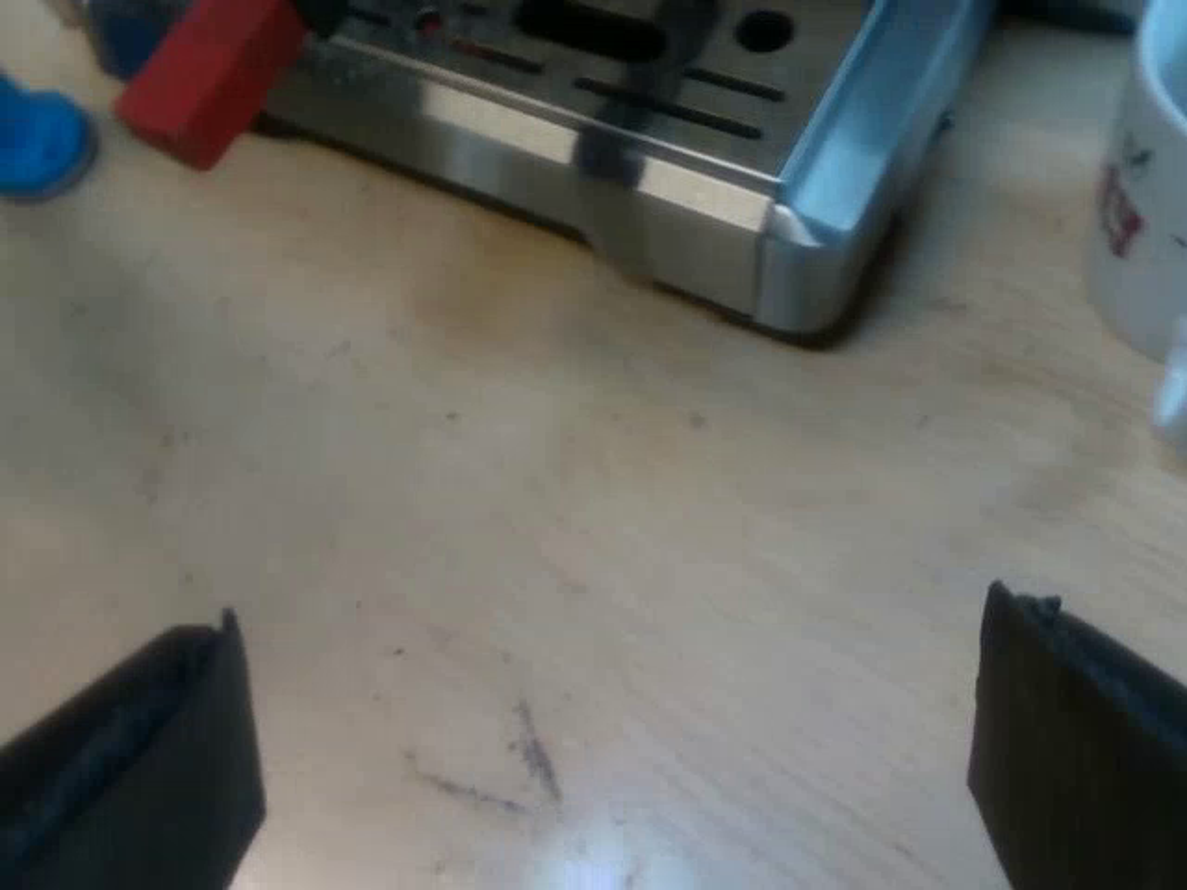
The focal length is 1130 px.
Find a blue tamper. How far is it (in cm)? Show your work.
Location: (36, 139)
Edges: (50, 91), (50, 197)
Size in pixels = 197 - 91 = 106 px
Real size ≈ 4.2 cm
Depth = focal length * real size / size in pixels = 1130 * 4.2 / 106 = 44.8 cm
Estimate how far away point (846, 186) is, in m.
0.337
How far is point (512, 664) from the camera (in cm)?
35.0
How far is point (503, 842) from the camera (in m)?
0.328
